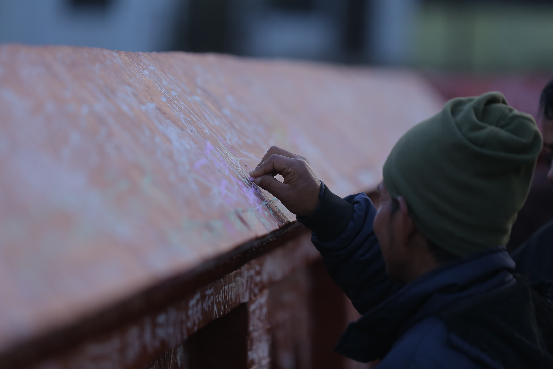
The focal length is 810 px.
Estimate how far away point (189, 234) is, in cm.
88.8
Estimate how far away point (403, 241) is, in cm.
106.0
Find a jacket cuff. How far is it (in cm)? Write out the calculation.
Location: (328, 216)
Opposite edges: (316, 234), (341, 198)
Span in pixels = sqrt((341 - 316)**2 + (234 - 198)**2) = 44 px
Physical span ~ 6.5 cm
Depth = focal length * physical span / span in pixels = 810 * 6.5 / 44 = 119.7 cm
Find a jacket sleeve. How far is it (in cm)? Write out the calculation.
Location: (350, 247)
Opposite edges: (323, 184), (376, 305)
Span in pixels = sqrt((376 - 323)**2 + (305 - 184)**2) = 132 px
Physical span ~ 19.8 cm
Depth = focal length * physical span / span in pixels = 810 * 19.8 / 132 = 121.5 cm
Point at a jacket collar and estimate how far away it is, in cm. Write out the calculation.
Location: (424, 301)
Opposite edges: (338, 350), (507, 254)
Span in pixels = sqrt((507 - 338)**2 + (350 - 254)**2) = 194 px
Physical span ~ 24.8 cm
Depth = focal length * physical span / span in pixels = 810 * 24.8 / 194 = 103.5 cm
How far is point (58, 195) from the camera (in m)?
0.820
